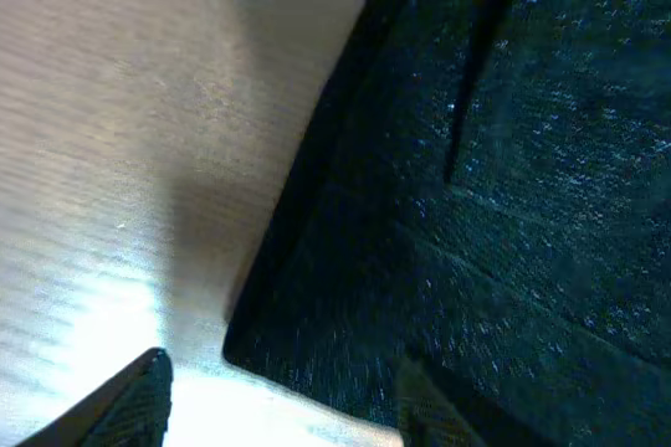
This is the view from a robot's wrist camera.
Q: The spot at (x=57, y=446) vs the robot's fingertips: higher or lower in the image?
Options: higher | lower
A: lower
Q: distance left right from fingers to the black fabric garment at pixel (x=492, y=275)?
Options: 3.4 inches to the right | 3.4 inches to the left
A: 3.4 inches to the right
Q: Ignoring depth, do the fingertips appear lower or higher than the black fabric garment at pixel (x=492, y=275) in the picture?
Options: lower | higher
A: lower
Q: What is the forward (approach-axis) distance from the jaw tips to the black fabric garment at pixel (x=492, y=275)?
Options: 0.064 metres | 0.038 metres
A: 0.064 metres
